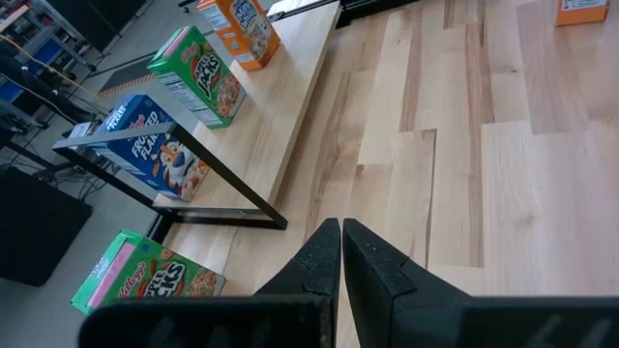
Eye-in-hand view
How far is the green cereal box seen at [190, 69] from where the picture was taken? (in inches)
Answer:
15.5 inches
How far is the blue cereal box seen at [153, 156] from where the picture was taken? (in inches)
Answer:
13.8 inches
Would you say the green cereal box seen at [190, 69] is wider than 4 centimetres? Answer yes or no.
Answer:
yes
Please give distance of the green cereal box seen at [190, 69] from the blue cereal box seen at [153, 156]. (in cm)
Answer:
12.4 centimetres
